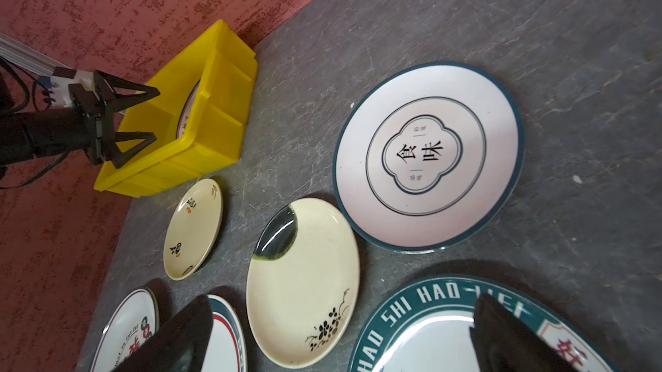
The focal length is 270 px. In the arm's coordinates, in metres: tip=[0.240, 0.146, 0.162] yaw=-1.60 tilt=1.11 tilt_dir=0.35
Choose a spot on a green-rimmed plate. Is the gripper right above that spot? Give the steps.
Green-rimmed plate: at (413, 359)
Spot straight below the gripper: (451, 316)
Gap right in the image ≈ -0.034 m
Gap up in the image ≈ -0.026 m
Image right, in the arm's axes = (cos(yaw), sin(yaw)) = (cos(-1.60), sin(-1.60)) = (-0.029, -1.000)
Image up, in the arm's axes = (-sin(yaw), cos(yaw)) = (1.000, -0.029)
Move = gap right × image right + gap up × image up = -0.034 × (-0.029, -1.000) + (-0.026) × (1.000, -0.029) = (-0.025, 0.035) m
Goal = tip + move = (0.240, 0.146) + (-0.025, 0.035) = (0.215, 0.181) m
Length of the move = √((-0.025)² + 0.035²) = 0.043 m
Lined up (within 0.02 m)? 0.043 ≥ 0.02, so no
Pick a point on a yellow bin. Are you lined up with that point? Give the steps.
Yellow bin: at (217, 62)
Spot straight below the gripper: (451, 316)
Gap right in the image ≈ -0.274 m
Gap up in the image ≈ 0.343 m
Image right, in the arm's axes = (cos(yaw), sin(yaw)) = (cos(-1.60), sin(-1.60)) = (-0.029, -1.000)
Image up, in the arm's axes = (-sin(yaw), cos(yaw)) = (1.000, -0.029)
Move = gap right × image right + gap up × image up = -0.274 × (-0.029, -1.000) + 0.343 × (1.000, -0.029) = (0.351, 0.264) m
Goal = tip + move = (0.240, 0.146) + (0.351, 0.264) = (0.591, 0.410) m
Length of the move = √(0.351² + 0.264²) = 0.439 m
Lined up (within 0.02 m)? 0.439 ≥ 0.02, so no
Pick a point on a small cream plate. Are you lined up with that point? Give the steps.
Small cream plate: at (195, 221)
Spot straight below the gripper: (451, 316)
Gap right in the image ≈ -0.395 m
Gap up in the image ≈ 0.140 m
Image right, in the arm's axes = (cos(yaw), sin(yaw)) = (cos(-1.60), sin(-1.60)) = (-0.029, -1.000)
Image up, in the arm's axes = (-sin(yaw), cos(yaw)) = (1.000, -0.029)
Move = gap right × image right + gap up × image up = -0.395 × (-0.029, -1.000) + 0.140 × (1.000, -0.029) = (0.151, 0.391) m
Goal = tip + move = (0.240, 0.146) + (0.151, 0.391) = (0.391, 0.537) m
Length of the move = √(0.151² + 0.391²) = 0.419 m
Lined up (within 0.02 m)? 0.419 ≥ 0.02, so no
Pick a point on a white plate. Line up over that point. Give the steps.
White plate: at (429, 152)
Spot straight below the gripper: (451, 316)
Gap right in the image ≈ 0.006 m, ignoring height (the point only appears left of the landing spot because of the viewpoint)
Gap up in the image ≈ 0.130 m
Image right, in the arm's axes = (cos(yaw), sin(yaw)) = (cos(-1.60), sin(-1.60)) = (-0.029, -1.000)
Image up, in the arm's axes = (-sin(yaw), cos(yaw)) = (1.000, -0.029)
Move = gap right × image right + gap up × image up = 0.006 × (-0.029, -1.000) + 0.130 × (1.000, -0.029) = (0.130, -0.010) m
Goal = tip + move = (0.240, 0.146) + (0.130, -0.010) = (0.370, 0.136) m
Length of the move = √(0.130² + (-0.010)²) = 0.130 m
Already lined up (within 0.02 m)? 0.130 ≥ 0.02, so no
